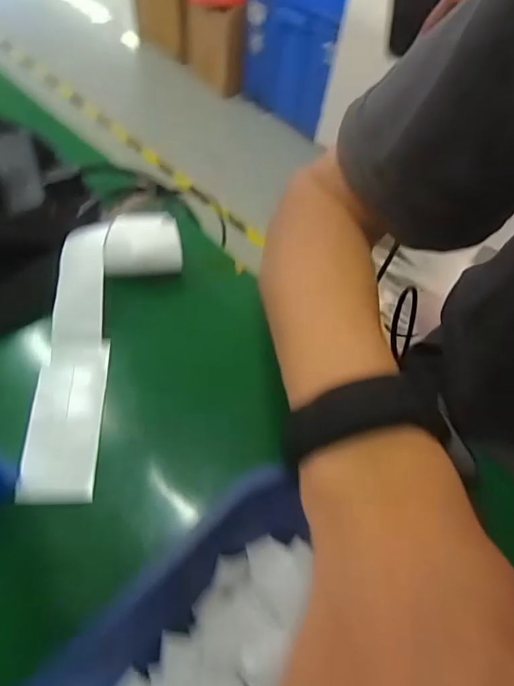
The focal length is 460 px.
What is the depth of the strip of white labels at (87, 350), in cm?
27.6
